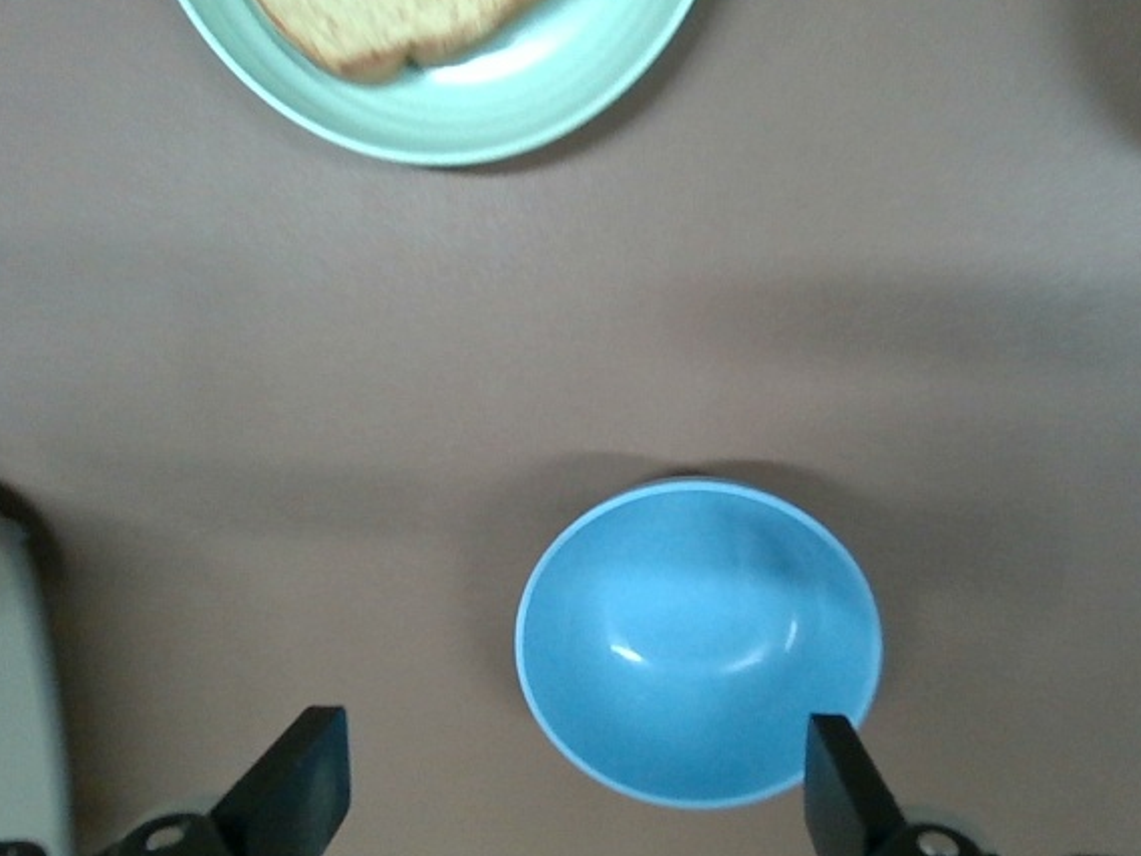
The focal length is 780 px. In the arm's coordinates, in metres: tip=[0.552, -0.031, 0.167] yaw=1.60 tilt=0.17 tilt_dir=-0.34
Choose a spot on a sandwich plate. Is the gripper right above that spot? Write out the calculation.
Sandwich plate: at (573, 55)
Spot straight below the gripper: (625, 516)
Gap right in the picture ≈ -0.014 m
Gap up in the picture ≈ 0.173 m
Picture right, in the arm's axes = (cos(yaw), sin(yaw)) = (cos(1.60), sin(1.60)) = (-0.029, 1.000)
Picture up, in the arm's axes = (-sin(yaw), cos(yaw)) = (-1.000, -0.029)
Move = gap right × picture right + gap up × picture up = -0.014 × (-0.029, 1.000) + 0.173 × (-1.000, -0.029) = (-0.173, -0.019) m
Goal = tip + move = (0.552, -0.031) + (-0.173, -0.019) = (0.379, -0.050) m
Length of the move = √((-0.173)² + (-0.019)²) = 0.174 m
Lined up (within 0.02 m)? 0.174 ≥ 0.02, so no
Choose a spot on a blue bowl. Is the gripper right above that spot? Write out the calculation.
Blue bowl: at (694, 617)
Spot straight below the gripper: (625, 516)
Gap right in the picture ≈ 0.029 m
Gap up in the picture ≈ -0.049 m
Picture right, in the arm's axes = (cos(yaw), sin(yaw)) = (cos(1.60), sin(1.60)) = (-0.029, 1.000)
Picture up, in the arm's axes = (-sin(yaw), cos(yaw)) = (-1.000, -0.029)
Move = gap right × picture right + gap up × picture up = 0.029 × (-0.029, 1.000) + (-0.049) × (-1.000, -0.029) = (0.048, 0.030) m
Goal = tip + move = (0.552, -0.031) + (0.048, 0.030) = (0.600, -0.001) m
Length of the move = √(0.048² + 0.030²) = 0.057 m
Lined up (within 0.02 m)? 0.057 ≥ 0.02, so no
